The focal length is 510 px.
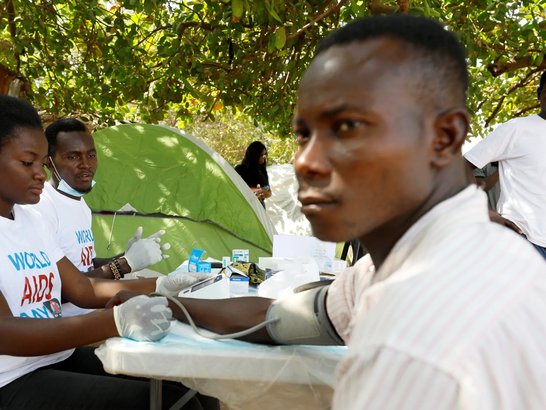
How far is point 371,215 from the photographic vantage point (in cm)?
67

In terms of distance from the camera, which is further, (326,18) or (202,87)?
(202,87)

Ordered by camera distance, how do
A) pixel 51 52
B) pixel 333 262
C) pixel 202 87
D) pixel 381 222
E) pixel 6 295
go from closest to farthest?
pixel 381 222, pixel 6 295, pixel 333 262, pixel 51 52, pixel 202 87

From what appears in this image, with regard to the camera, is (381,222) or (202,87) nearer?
(381,222)

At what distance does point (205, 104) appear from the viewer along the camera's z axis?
5862 millimetres

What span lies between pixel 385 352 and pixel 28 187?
4.77 feet

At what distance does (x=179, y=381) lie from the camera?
120cm

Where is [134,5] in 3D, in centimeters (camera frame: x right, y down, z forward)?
(-80, -116, 296)

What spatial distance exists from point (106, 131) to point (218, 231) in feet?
4.21

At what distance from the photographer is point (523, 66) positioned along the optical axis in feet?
14.1

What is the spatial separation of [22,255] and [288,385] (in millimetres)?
915

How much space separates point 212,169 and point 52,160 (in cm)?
160

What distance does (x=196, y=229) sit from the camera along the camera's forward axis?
384 cm

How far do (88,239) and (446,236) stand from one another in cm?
224

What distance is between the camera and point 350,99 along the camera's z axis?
646mm

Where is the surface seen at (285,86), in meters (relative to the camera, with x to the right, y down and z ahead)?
(0.11, -1.10, 4.80)

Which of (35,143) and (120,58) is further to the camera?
(120,58)

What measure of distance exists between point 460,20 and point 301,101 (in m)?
3.50

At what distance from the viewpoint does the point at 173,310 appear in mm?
1357

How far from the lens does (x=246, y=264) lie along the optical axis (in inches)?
84.8

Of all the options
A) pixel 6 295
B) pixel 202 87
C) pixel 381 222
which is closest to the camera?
pixel 381 222

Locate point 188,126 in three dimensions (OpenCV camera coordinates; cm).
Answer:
(-249, -232, 1502)

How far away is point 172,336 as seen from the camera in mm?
1277
